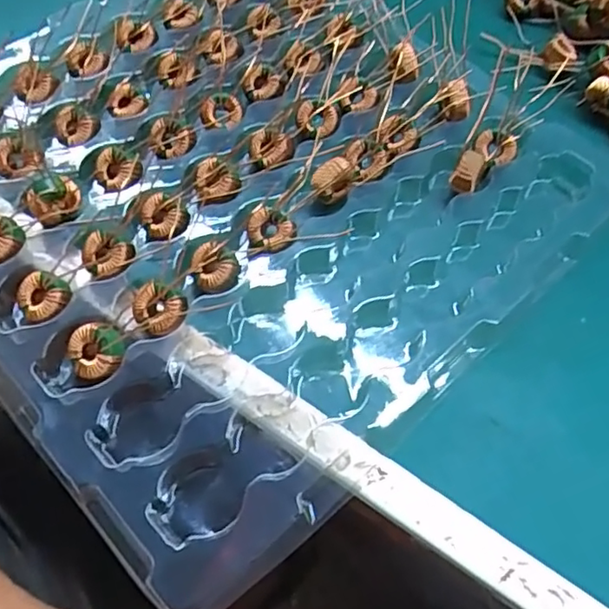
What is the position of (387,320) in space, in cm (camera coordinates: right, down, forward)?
(3.7, 0.7, 27.4)

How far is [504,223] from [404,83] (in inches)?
3.69

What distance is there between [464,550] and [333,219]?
0.495 ft

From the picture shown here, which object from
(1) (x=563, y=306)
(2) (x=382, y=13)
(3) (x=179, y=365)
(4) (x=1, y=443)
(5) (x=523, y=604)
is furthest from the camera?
(4) (x=1, y=443)

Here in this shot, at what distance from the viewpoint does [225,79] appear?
333 millimetres

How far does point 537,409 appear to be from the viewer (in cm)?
27.1

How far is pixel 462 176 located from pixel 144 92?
17.2 centimetres

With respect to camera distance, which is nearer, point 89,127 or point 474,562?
point 474,562

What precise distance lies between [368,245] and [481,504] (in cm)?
12.8

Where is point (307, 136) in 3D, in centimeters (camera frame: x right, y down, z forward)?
(0.2, -8.6, 31.5)

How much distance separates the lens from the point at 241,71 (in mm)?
335

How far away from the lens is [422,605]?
82.7 centimetres

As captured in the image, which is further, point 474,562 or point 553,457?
point 553,457

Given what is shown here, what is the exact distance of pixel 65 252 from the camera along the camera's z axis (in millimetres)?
278

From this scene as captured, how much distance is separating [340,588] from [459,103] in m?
0.726

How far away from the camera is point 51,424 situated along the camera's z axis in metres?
0.232

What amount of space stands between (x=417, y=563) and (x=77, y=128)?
74.6 centimetres

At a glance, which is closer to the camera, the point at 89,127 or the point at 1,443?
the point at 89,127

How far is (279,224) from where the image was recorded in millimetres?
287

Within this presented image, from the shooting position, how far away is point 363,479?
0.799 ft

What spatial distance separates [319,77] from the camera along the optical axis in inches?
13.05

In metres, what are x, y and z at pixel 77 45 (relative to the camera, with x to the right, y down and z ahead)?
(-0.121, -0.138, 0.329)

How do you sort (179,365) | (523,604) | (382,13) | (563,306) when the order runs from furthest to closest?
1. (382,13)
2. (563,306)
3. (179,365)
4. (523,604)
